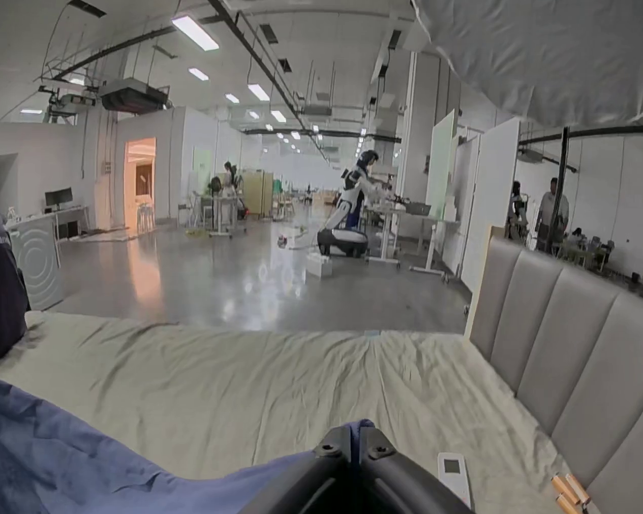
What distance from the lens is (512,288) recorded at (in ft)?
2.084

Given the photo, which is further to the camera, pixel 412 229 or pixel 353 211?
pixel 412 229

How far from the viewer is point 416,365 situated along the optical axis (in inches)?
27.76

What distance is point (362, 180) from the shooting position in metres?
3.890

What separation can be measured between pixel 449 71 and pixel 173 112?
6218mm

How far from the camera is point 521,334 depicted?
0.565 meters

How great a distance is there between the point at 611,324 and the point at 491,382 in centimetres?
36.8

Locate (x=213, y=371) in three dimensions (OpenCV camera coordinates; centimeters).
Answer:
(-28.1, 27.6, 66.1)

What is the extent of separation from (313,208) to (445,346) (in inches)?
242.28

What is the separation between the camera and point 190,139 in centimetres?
650.1

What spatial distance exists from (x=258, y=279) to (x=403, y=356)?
2479mm

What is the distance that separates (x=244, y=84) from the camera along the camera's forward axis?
6.602 m

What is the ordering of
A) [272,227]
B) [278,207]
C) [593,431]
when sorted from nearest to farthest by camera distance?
[593,431] → [272,227] → [278,207]

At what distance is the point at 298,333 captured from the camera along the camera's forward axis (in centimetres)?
87.6

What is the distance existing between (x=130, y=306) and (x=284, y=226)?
4321 millimetres

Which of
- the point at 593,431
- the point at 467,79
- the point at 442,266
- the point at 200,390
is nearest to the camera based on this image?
the point at 593,431

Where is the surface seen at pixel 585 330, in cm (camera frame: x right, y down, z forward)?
(48.9, 11.5, 37.0)

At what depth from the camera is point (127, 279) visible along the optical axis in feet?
9.906

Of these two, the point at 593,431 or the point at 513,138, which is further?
the point at 513,138

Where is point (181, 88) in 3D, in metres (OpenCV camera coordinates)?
(-3.628, -4.420, 6.207)

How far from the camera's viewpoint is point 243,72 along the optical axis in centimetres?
619.4

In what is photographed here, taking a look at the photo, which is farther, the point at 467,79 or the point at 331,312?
the point at 331,312

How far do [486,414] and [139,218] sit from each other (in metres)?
6.944
